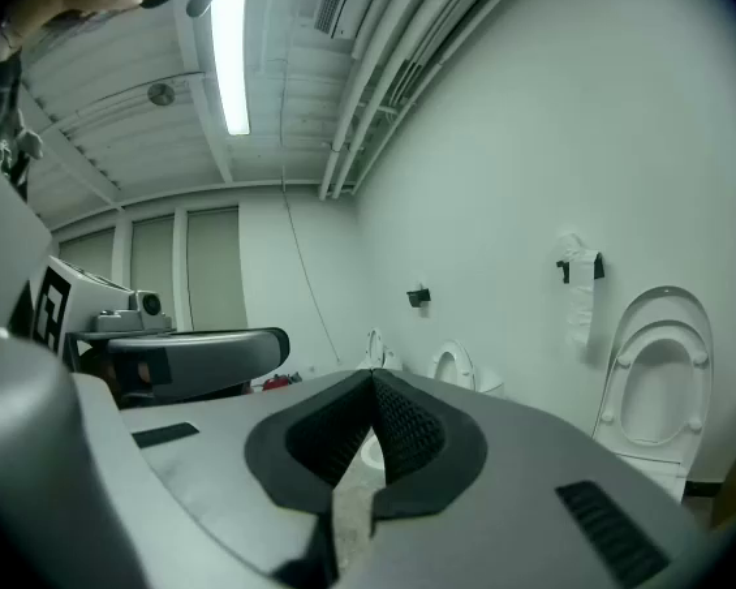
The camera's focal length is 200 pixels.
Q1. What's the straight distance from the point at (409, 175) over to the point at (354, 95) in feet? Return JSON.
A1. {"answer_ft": 2.5}

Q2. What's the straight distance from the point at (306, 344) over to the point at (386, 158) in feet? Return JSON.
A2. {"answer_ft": 7.3}

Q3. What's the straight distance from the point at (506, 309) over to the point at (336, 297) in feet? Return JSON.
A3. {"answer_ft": 6.2}

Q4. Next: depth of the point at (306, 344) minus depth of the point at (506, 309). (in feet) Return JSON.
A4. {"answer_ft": 4.4}

